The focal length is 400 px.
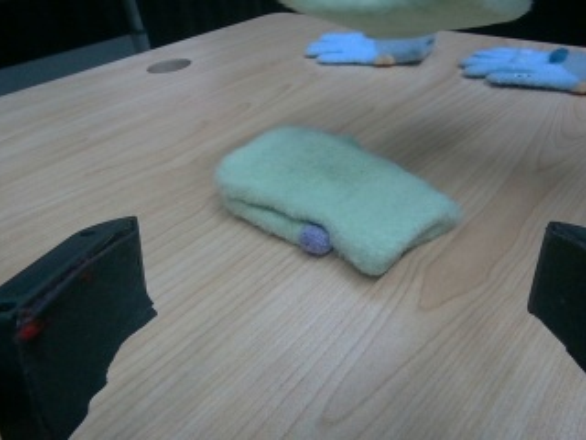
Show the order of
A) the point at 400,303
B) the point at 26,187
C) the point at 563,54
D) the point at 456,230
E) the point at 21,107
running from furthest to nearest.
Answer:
the point at 21,107, the point at 563,54, the point at 26,187, the point at 456,230, the point at 400,303

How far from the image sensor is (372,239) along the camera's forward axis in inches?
6.51

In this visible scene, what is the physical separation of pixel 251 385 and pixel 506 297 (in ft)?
0.34

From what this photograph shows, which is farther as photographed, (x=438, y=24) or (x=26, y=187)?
(x=26, y=187)

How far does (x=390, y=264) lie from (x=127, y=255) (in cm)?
11.1

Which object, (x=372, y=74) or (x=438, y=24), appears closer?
(x=438, y=24)

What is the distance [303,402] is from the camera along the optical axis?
0.13 metres

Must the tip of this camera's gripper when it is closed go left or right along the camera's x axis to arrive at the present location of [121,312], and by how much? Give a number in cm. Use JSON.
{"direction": "left", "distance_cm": 4.7}

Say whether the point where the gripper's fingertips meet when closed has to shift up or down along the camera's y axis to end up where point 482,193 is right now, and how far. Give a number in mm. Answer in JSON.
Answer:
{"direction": "up", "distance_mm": 22}

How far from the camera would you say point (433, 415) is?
0.12 m

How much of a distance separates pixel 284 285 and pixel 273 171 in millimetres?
62

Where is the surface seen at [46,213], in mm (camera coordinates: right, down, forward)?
(-144, -4, 235)

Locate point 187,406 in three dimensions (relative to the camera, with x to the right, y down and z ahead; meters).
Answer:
(-0.035, 0.063, 0.134)

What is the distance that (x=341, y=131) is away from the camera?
0.927 feet

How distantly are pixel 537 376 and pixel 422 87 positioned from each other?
0.26 meters

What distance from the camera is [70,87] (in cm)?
42.7

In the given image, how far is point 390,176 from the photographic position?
0.20m

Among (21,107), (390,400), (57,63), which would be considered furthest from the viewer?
(57,63)

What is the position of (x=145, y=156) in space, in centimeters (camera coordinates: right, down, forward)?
(-10.3, -4.4, 28.0)

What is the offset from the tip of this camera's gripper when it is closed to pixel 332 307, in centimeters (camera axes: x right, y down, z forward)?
(0.4, 2.8, 4.7)

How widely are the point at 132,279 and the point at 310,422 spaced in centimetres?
7.6

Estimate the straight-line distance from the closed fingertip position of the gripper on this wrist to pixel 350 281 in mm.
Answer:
62

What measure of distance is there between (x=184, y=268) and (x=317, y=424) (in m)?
0.10

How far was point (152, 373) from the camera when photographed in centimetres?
14.5

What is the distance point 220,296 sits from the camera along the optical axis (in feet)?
0.56

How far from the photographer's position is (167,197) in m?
0.24

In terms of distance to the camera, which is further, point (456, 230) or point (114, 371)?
point (456, 230)
